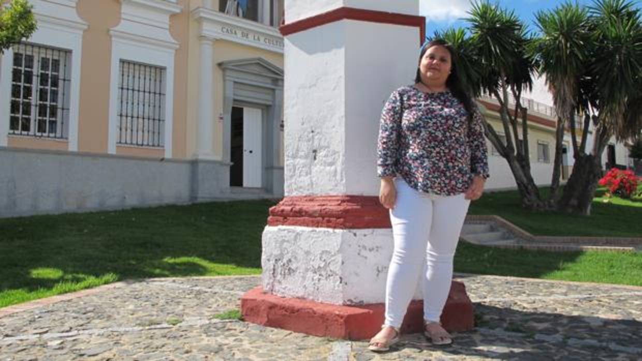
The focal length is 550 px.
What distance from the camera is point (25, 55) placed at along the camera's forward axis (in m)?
10.4

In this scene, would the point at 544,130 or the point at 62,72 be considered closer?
the point at 62,72

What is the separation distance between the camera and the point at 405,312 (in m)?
2.84

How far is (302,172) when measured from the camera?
3564 millimetres

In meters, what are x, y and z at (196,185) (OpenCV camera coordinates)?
(-2.82, 0.11, 12.34)

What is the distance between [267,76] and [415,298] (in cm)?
1130

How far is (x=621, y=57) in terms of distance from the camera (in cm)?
1166

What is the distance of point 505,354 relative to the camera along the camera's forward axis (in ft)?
9.06

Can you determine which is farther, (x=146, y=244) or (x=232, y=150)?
(x=232, y=150)

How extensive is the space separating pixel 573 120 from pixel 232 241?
29.3ft

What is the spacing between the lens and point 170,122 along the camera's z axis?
1217 centimetres

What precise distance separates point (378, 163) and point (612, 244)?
8346 mm

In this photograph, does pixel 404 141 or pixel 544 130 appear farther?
pixel 544 130

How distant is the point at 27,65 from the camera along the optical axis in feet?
34.2

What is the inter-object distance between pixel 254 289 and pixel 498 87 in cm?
1171

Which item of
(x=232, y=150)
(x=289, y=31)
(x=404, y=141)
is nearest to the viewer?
(x=404, y=141)

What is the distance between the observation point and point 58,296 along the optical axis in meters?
4.67

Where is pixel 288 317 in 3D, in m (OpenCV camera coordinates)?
(-0.20, 0.82, 3.27)

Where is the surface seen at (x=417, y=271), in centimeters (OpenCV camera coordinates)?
(50, 47, 281)

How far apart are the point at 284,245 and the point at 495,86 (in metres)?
11.6

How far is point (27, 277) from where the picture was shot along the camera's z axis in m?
5.60

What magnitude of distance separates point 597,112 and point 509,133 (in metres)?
2.05

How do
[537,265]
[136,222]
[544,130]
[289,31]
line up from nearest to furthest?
[289,31], [537,265], [136,222], [544,130]
